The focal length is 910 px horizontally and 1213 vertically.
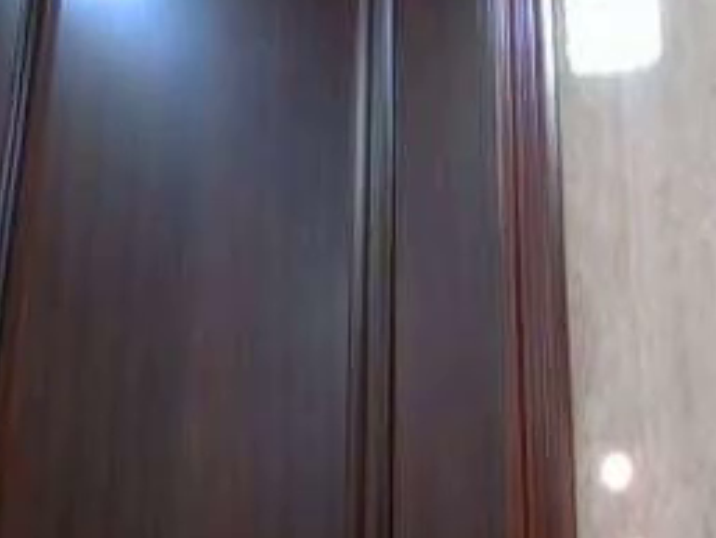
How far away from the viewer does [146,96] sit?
45.12 inches

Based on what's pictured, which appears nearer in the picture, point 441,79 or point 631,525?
point 631,525

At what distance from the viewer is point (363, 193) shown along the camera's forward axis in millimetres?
1004

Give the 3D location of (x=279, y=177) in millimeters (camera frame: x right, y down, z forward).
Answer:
(-78, -73, 1047)

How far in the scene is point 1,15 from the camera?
1.259m

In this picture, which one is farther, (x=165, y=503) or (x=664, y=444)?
(x=165, y=503)

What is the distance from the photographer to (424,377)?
91.0cm

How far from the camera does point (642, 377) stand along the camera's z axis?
2.473 feet

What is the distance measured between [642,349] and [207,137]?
54.9cm

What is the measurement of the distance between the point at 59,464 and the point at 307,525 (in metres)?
0.283

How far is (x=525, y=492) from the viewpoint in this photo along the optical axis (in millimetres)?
730

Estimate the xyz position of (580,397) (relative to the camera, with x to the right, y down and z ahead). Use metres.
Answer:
(0.191, 0.081, 0.760)

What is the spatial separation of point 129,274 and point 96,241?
0.056 metres

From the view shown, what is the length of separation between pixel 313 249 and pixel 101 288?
0.799ft

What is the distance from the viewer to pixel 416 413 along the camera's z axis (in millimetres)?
901

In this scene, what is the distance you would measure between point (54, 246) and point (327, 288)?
331 mm

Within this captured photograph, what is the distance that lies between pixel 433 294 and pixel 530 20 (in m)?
0.224

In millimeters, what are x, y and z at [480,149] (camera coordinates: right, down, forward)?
(131, -95, 967)

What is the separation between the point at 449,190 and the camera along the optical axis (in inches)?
38.15

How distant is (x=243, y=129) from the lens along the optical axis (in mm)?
1083
